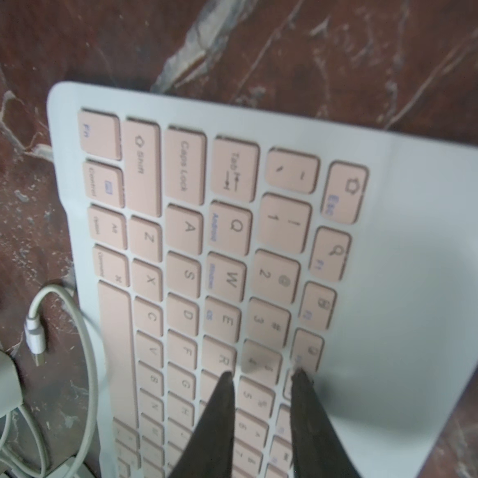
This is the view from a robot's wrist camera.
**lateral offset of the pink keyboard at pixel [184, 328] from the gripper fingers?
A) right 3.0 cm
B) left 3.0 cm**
B

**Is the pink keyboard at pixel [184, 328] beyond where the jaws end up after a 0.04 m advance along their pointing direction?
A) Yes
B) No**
B

